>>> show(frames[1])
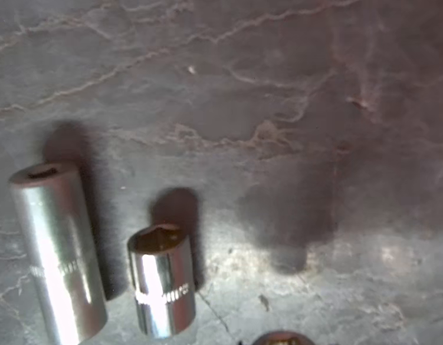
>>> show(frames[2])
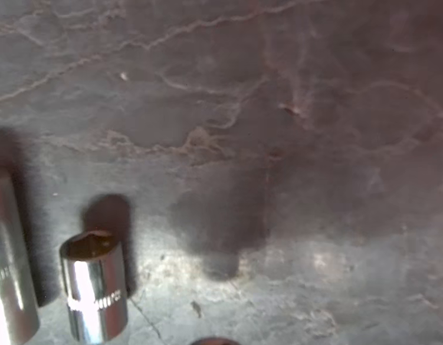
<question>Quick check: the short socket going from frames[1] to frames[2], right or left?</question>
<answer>left</answer>
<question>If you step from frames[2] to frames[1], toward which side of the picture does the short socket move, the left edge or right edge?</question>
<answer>right edge</answer>
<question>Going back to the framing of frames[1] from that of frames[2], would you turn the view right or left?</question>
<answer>left</answer>
